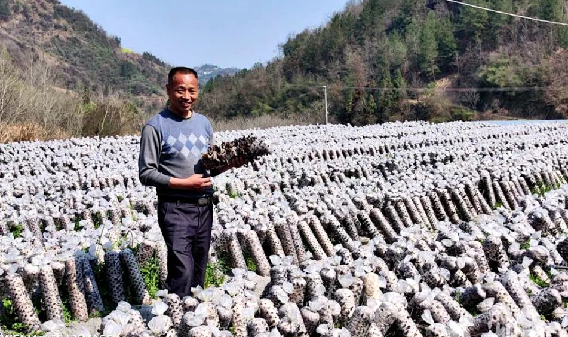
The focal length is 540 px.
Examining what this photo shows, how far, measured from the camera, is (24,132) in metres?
18.6

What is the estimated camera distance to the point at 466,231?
184 inches

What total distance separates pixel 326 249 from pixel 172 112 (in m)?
2.68

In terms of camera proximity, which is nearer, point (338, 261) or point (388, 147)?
point (338, 261)

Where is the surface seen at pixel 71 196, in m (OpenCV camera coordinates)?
(-2.48, 0.33, 6.37)

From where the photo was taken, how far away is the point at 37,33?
7822 cm

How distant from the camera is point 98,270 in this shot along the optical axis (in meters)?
4.48

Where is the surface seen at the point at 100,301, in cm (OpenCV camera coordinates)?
(-139, 100, 412)

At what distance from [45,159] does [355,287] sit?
30.8 feet

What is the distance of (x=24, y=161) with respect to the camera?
11044 mm

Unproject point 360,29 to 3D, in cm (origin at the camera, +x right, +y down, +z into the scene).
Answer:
(1008, -1827, 7132)

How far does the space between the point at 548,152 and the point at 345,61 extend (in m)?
57.3

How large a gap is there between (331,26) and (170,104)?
71807 mm

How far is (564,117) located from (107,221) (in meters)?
49.7

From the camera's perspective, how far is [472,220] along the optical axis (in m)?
6.71

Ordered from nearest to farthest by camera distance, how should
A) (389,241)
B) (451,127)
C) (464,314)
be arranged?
(464,314) → (389,241) → (451,127)

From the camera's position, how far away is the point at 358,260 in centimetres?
354

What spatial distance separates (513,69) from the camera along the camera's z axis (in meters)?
52.4

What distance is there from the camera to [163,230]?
10.8 feet

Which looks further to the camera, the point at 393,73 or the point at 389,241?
the point at 393,73

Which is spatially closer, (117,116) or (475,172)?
(475,172)

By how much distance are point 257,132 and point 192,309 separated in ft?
45.3

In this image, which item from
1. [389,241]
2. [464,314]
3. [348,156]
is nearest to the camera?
[464,314]
